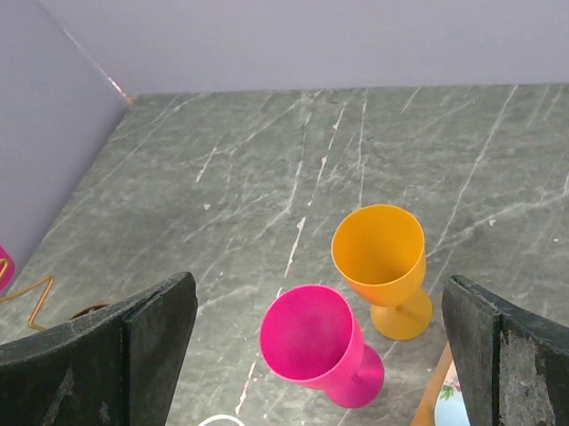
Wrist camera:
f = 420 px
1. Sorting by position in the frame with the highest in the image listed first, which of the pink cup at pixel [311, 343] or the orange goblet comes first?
the orange goblet
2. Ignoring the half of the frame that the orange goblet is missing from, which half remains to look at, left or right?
right
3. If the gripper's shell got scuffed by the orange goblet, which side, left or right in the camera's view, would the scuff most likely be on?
right
